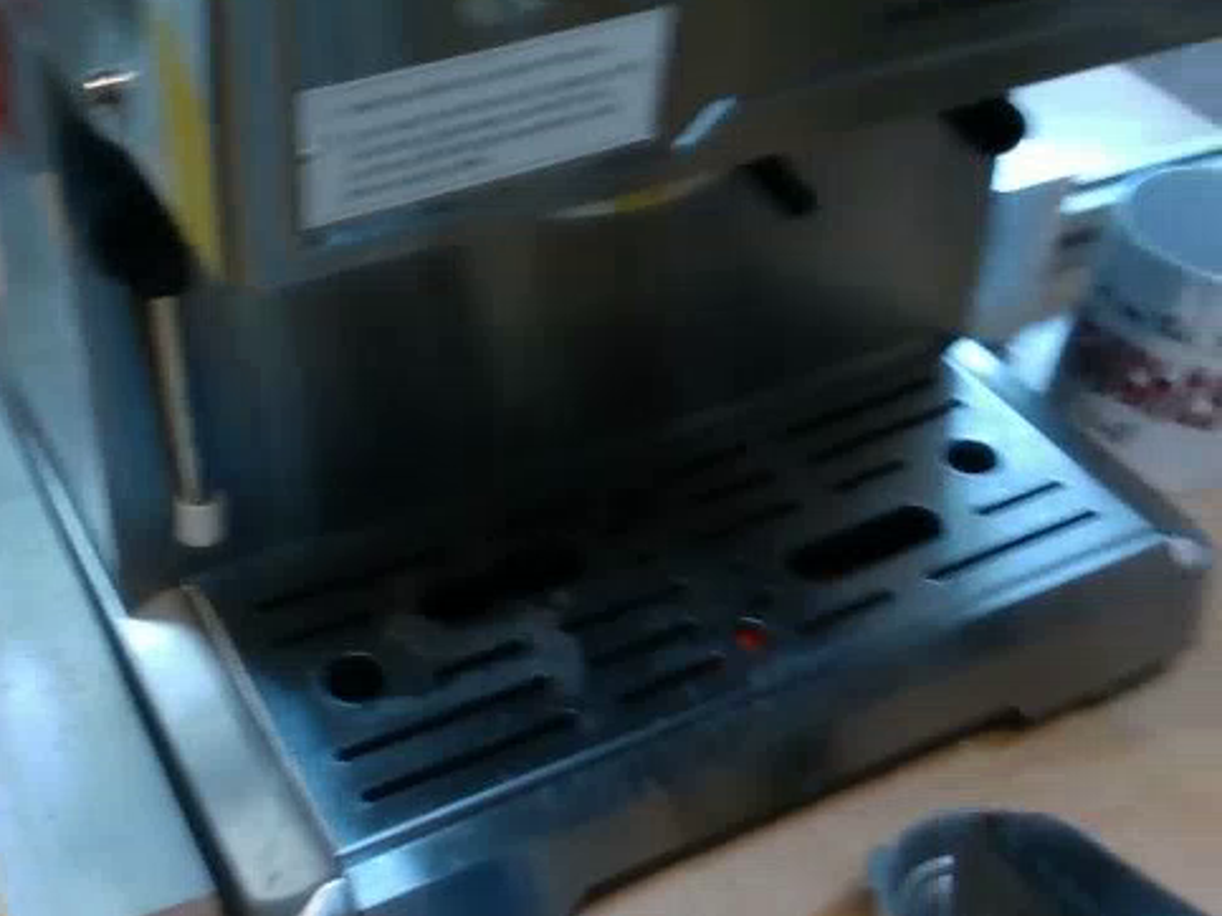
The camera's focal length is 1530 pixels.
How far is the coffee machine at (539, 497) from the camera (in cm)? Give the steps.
Physical span ≈ 35.7 cm
Edge pixels: (54, 497), (1157, 497)
Span in pixels = 1157 − 54 = 1103 px
Distance = focal length × physical span / span in pixels = 1530 × 35.7 / 1103 = 49.5 cm
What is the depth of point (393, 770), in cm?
41.2
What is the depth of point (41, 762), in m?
0.42
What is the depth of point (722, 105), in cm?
29.3
